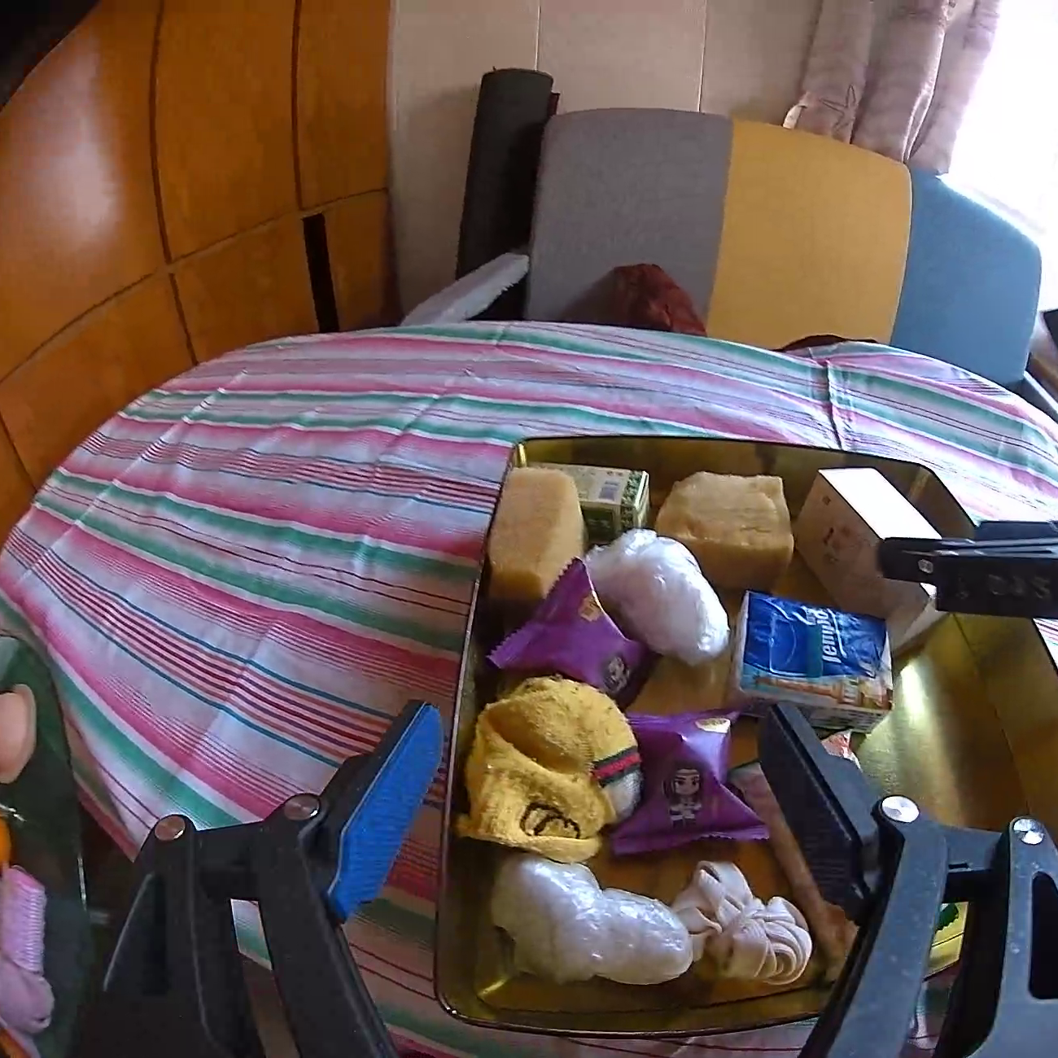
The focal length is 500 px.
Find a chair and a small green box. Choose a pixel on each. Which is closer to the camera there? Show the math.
Chair: at (806, 237), depth ≈ 74.9 cm
Small green box: at (614, 497), depth ≈ 25.8 cm
Compare the depths: 25.8 < 74.9
Closer to the camera: small green box
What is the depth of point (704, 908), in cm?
13.9
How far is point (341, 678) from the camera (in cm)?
22.2
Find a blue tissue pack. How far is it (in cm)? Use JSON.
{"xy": [814, 660], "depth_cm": 19.9}
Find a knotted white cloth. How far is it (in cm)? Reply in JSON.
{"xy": [741, 920], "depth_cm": 13.3}
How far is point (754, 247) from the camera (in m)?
0.787
